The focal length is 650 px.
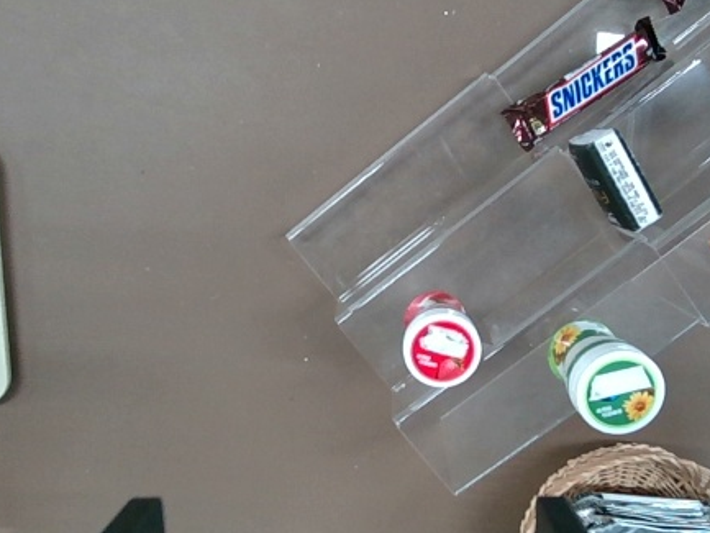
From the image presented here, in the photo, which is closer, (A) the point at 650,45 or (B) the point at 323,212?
(A) the point at 650,45

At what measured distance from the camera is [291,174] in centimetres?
58.3

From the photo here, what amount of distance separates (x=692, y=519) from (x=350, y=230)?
0.39 meters

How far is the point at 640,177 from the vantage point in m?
0.43

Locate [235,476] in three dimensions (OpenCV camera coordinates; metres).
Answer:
(-0.116, 0.204, 0.637)

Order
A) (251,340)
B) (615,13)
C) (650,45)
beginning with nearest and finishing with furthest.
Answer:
(650,45), (615,13), (251,340)

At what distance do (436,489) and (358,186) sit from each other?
30.3 cm

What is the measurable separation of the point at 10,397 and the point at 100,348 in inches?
3.98

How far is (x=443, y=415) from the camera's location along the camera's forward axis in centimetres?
57.2

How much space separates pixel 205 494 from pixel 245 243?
0.25 meters

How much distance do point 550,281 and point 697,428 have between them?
0.670 ft

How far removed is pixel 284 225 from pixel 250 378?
149mm

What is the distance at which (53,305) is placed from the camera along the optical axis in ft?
2.02

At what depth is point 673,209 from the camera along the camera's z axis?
1.793 feet

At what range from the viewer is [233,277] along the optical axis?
60.2 centimetres

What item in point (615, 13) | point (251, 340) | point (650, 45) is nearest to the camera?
point (650, 45)

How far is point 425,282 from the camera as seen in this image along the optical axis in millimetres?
575

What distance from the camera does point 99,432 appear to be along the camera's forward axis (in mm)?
638

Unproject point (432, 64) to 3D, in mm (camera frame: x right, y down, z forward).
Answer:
(66, -173, 559)

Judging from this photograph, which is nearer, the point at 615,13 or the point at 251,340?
the point at 615,13

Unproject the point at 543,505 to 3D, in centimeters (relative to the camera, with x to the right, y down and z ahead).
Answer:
(4.0, 5.1, 13.6)

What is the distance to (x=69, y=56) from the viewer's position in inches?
22.58

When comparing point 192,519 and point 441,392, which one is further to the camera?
point 192,519
